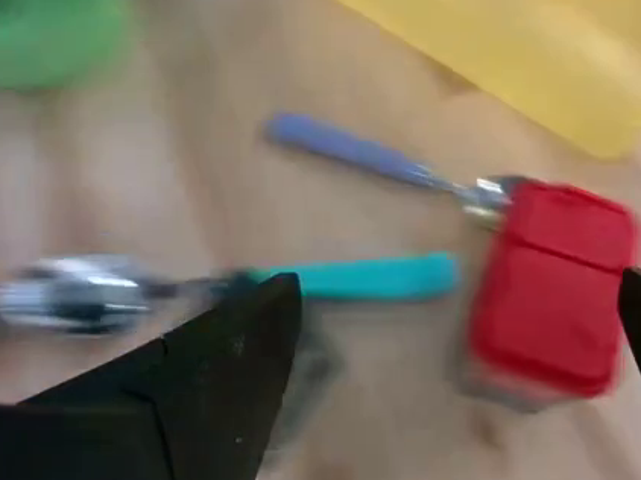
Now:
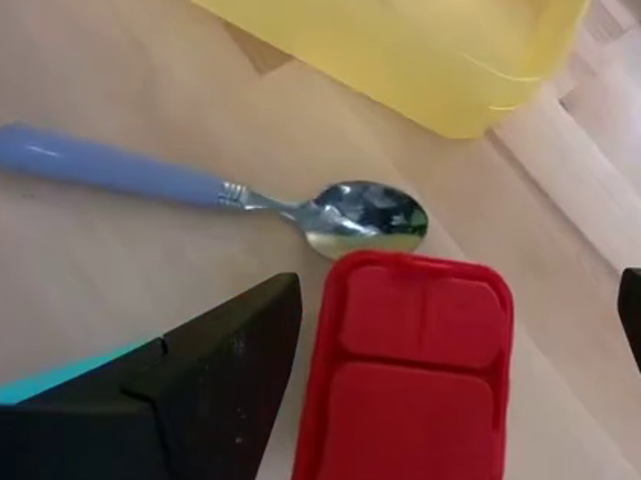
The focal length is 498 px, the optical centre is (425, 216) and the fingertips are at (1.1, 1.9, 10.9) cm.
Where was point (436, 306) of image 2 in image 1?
[585, 224]
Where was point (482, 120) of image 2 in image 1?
[624, 140]
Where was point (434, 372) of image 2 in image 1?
[583, 264]
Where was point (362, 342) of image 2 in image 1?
[533, 237]
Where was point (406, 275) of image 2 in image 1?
[567, 201]
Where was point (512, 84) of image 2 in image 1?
out of view
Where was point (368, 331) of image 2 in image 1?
[538, 231]
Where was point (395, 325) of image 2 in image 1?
[557, 230]
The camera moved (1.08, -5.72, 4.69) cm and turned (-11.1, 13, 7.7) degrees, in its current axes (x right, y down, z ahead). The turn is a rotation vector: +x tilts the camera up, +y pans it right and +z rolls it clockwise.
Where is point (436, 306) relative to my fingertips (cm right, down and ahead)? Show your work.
Same point in image 1: (585, 224)
Lens distortion: small
Without the rotation = (585, 224) rotated by (11.1, -13, -7.7) degrees = (462, 115)
Shift in y = 115 - 306 = -191 px
Pixels from centre = 115 - 216 = -101 px
Depth = (focal length * move down - pixels from centre * move ahead) / shift = (498 * (-5.72) - (-101) * 4.69) / (-191) = (-2848.56 - (-473.69)) / (-191) = -2374.87 / (-191) = 12.4 cm
Right of the camera = (x - centre x) * depth / focal length = (436 - 425) * 12.4 / 498 = 0.3 cm
Down from the camera = (y - centre y) * depth / focal length = (306 - 216) * 12.4 / 498 = 2.2 cm
Offset = (right, down, depth) - fingertips = (0.3, 2.2, 12.4) - (1.1, 1.9, 10.9) = (-0.8, 0.3, 1.5) cm
Would the fingertips close on that exact spot? maybe
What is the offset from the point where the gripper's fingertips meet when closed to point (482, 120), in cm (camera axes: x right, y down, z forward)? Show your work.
Same point in image 1: (624, 140)
Lens distortion: small
Without the rotation = (624, 140) rotated by (11.1, -13, -7.7) degrees = (491, 26)
Shift in y = 26 - 120 = -94 px
Pixels from centre = 26 - 216 = -190 px
Depth = (focal length * move down - pixels from centre * move ahead) / shift = (498 * (-5.72) - (-190) * 4.69) / (-94) = (-2848.56 - (-891.1)) / (-94) = -1957.46 / (-94) = 20.8 cm
Right of the camera = (x - centre x) * depth / focal length = (482 - 425) * 20.8 / 498 = 2.4 cm
Down from the camera = (y - centre y) * depth / focal length = (120 - 216) * 20.8 / 498 = -4.0 cm
Offset = (right, down, depth) - fingertips = (2.4, -4.0, 20.8) - (1.1, 1.9, 10.9) = (1.3, -5.9, 9.9) cm
Would the fingertips close on that exact spot? no
